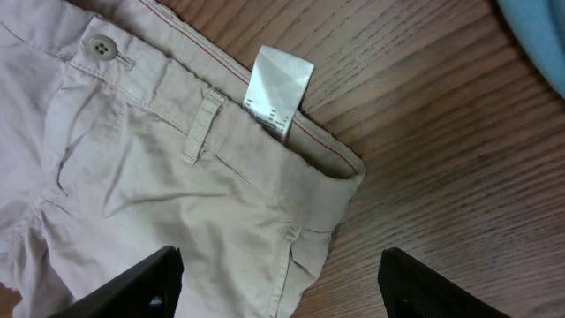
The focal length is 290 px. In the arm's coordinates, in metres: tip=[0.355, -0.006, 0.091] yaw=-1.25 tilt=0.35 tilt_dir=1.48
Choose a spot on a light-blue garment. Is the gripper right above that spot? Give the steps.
Light-blue garment: pixel (534, 16)
Going straight down, the gripper lands at: (322, 183)
Gap right in the picture ≈ 0.083 m
Gap up in the picture ≈ 0.083 m
Picture right, in the arm's axes = (cos(yaw), sin(yaw)) = (cos(-1.25), sin(-1.25)) = (0.315, -0.949)
Picture up, in the arm's axes = (-sin(yaw), cos(yaw)) = (0.949, 0.315)
Move = gap right × picture right + gap up × picture up = 0.083 × (0.315, -0.949) + 0.083 × (0.949, 0.315) = (0.105, -0.053) m
New position = tip + move = (0.355, -0.006) + (0.105, -0.053) = (0.460, -0.059) m
Distance to move = √(0.105² + (-0.053)²) = 0.118 m
Lined up (within 0.02 m)? 0.118 ≥ 0.02, so no
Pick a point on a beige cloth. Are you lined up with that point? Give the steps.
Beige cloth: pixel (144, 168)
Going straight down, the gripper lands at: (322, 183)
Gap right in the picture ≈ -0.133 m
Gap up in the picture ≈ -0.007 m (measured parallel to the ground, though from here the point appears above the landing spot)
Picture right, in the arm's axes = (cos(yaw), sin(yaw)) = (cos(-1.25), sin(-1.25)) = (0.315, -0.949)
Picture up, in the arm's axes = (-sin(yaw), cos(yaw)) = (0.949, 0.315)
Move = gap right × picture right + gap up × picture up = -0.133 × (0.315, -0.949) + (-0.007) × (0.949, 0.315) = (-0.049, 0.124) m
New position = tip + move = (0.355, -0.006) + (-0.049, 0.124) = (0.306, 0.118) m
Distance to move = √((-0.049)² + 0.124²) = 0.133 m
Lined up (within 0.02 m)? 0.133 ≥ 0.02, so no
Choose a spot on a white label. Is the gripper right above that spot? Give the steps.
White label: pixel (281, 74)
Going straight down, the gripper lands at: (322, 183)
Gap right in the picture ≈ -0.034 m
Gap up in the picture ≈ 0.060 m
Picture right, in the arm's axes = (cos(yaw), sin(yaw)) = (cos(-1.25), sin(-1.25)) = (0.315, -0.949)
Picture up, in the arm's axes = (-sin(yaw), cos(yaw)) = (0.949, 0.315)
Move = gap right × picture right + gap up × picture up = -0.034 × (0.315, -0.949) + 0.060 × (0.949, 0.315) = (0.046, 0.051) m
New position = tip + move = (0.355, -0.006) + (0.046, 0.051) = (0.401, 0.045) m
Distance to move = √(0.046² + 0.051²) = 0.069 m
Lined up (within 0.02 m)? 0.069 ≥ 0.02, so no
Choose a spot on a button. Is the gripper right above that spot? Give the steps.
Button: pixel (101, 44)
Going straight down, the gripper lands at: (322, 183)
Gap right in the picture ≈ -0.154 m
Gap up in the picture ≈ 0.079 m
Picture right, in the arm's axes = (cos(yaw), sin(yaw)) = (cos(-1.25), sin(-1.25)) = (0.315, -0.949)
Picture up, in the arm's axes = (-sin(yaw), cos(yaw)) = (0.949, 0.315)
Move = gap right × picture right + gap up × picture up = -0.154 × (0.315, -0.949) + 0.079 × (0.949, 0.315) = (0.026, 0.171) m
New position = tip + move = (0.355, -0.006) + (0.026, 0.171) = (0.381, 0.165) m
Distance to move = √(0.026² + 0.171²) = 0.173 m
Lined up (within 0.02 m)? 0.173 ≥ 0.02, so no
